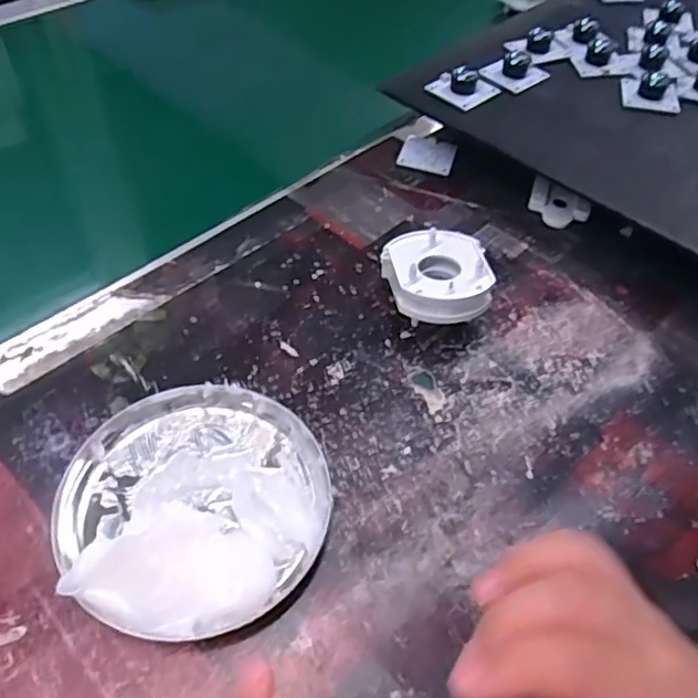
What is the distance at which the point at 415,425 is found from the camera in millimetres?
357

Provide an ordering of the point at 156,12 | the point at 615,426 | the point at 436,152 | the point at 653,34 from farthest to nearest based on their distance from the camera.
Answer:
the point at 156,12 → the point at 653,34 → the point at 436,152 → the point at 615,426

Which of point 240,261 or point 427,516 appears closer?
point 427,516

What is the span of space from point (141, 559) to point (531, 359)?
0.244 m

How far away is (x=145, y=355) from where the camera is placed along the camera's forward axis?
1.251 feet

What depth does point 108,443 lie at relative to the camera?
34.0cm

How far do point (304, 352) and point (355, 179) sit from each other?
0.572ft

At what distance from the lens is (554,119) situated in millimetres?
493

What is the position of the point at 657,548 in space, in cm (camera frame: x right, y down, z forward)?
(15.2, 9.8, 31.7)

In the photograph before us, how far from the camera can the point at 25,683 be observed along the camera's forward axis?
0.886 ft

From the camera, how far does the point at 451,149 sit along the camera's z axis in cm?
52.0

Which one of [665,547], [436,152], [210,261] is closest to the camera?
[665,547]

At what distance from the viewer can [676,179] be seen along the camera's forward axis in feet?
1.450

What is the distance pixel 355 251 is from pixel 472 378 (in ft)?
0.420

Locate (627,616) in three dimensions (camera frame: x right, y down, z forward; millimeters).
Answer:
(89, 86, 207)

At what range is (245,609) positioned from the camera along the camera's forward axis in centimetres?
27.9

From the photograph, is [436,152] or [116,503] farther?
[436,152]

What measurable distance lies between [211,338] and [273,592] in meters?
0.161

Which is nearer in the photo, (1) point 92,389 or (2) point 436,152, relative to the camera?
(1) point 92,389

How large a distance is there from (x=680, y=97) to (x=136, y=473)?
1.614ft

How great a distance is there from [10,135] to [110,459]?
1.906 feet

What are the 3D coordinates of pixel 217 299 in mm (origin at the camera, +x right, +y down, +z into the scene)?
(-84, -31, 411)

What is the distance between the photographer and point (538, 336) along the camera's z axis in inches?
15.86
